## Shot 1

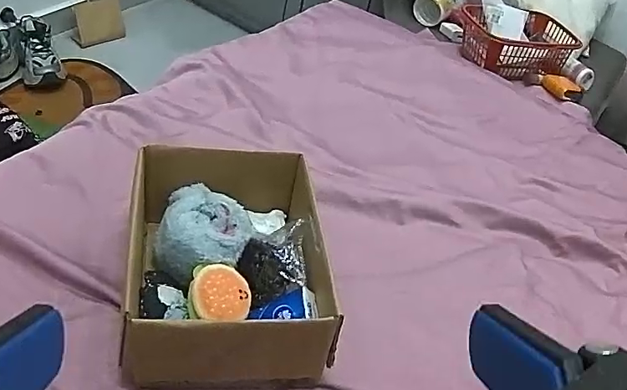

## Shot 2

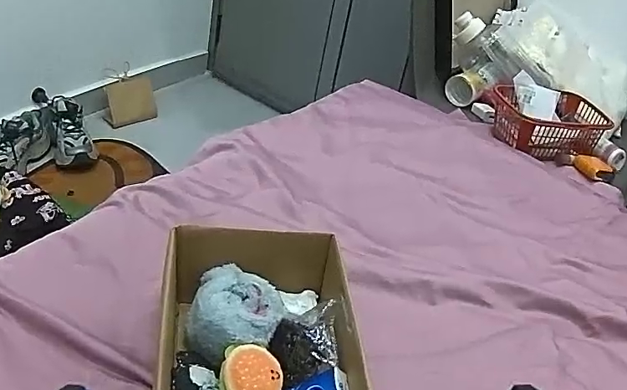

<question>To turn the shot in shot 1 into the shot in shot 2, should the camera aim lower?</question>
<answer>no</answer>
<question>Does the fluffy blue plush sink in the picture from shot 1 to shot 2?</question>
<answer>yes</answer>
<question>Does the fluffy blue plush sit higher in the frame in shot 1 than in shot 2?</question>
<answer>yes</answer>
